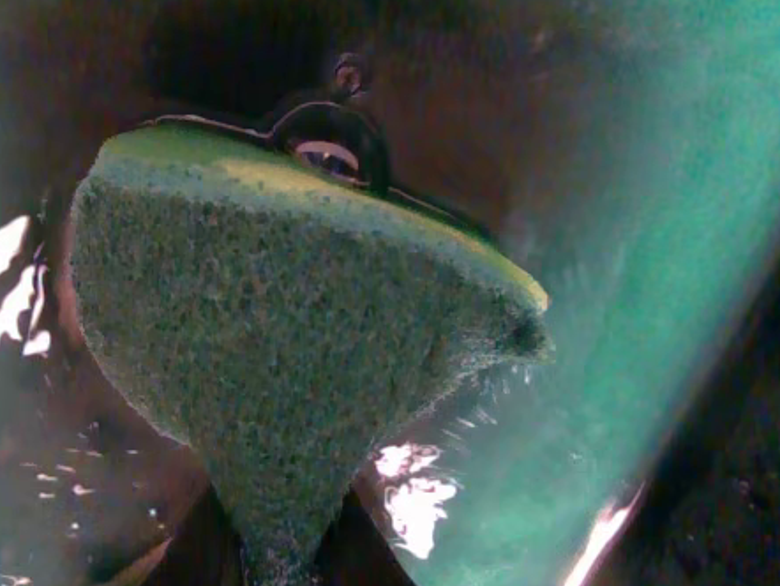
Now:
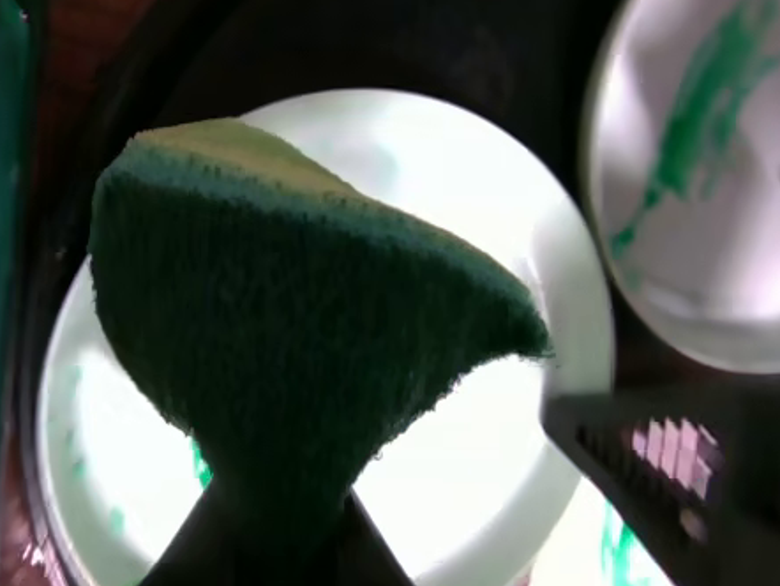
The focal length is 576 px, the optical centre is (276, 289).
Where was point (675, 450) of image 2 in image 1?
out of view
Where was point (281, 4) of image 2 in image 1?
out of view
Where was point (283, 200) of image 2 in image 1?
moved
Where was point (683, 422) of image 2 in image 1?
out of view
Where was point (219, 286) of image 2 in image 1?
moved
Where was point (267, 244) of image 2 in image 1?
moved
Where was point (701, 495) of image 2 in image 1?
out of view
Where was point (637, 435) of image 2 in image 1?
out of view
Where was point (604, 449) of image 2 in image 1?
out of view
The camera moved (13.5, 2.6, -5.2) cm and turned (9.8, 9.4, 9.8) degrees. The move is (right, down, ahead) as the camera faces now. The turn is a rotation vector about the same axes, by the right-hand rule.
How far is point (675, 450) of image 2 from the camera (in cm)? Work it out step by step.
Same point in image 1: out of view, so can't triangulate
Depth by eye ~ 16.3 cm
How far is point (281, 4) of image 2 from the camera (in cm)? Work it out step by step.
Same point in image 1: out of view, so can't triangulate
Depth by eye ~ 16.9 cm
